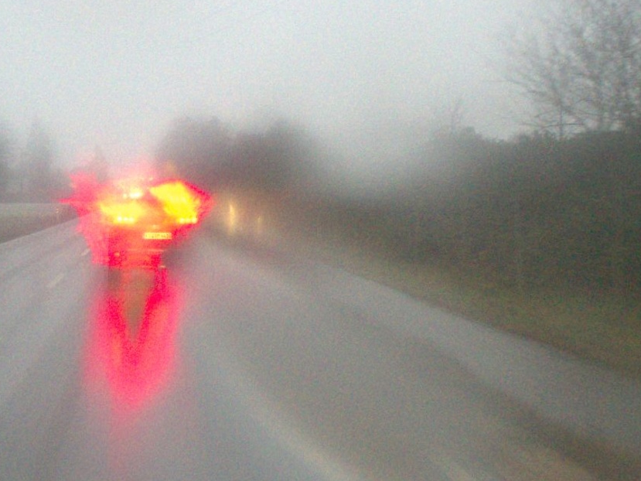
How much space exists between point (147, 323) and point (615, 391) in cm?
1071

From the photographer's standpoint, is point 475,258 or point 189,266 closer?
point 189,266

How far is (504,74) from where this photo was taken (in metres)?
28.0

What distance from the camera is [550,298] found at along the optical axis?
2263cm

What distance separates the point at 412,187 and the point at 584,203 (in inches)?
838

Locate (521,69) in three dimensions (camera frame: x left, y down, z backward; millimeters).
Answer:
(-4339, -3544, -27664)

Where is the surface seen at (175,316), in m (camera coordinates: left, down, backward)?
(2.50, 1.26, -21.41)

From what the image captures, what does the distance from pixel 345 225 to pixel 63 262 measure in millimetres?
27724

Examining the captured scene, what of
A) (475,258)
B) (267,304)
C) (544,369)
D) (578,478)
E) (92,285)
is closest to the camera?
(578,478)

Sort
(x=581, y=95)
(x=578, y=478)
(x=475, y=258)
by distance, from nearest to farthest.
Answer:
(x=578, y=478)
(x=581, y=95)
(x=475, y=258)

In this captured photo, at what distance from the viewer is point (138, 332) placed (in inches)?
838

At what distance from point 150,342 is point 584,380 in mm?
10120

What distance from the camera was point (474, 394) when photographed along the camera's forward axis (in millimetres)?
11552

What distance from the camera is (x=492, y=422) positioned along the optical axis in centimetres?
959

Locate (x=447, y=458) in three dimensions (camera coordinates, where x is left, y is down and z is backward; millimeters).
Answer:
(-744, 1234, -7606)

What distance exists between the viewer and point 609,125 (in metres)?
27.7

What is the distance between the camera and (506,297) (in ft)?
73.0

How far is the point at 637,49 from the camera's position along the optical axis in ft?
89.2

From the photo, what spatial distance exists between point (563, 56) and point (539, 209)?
426cm

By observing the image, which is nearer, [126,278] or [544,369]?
[544,369]

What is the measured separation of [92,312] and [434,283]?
8.46 meters

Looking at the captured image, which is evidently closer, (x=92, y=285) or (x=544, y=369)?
(x=544, y=369)

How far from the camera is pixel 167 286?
21.4m
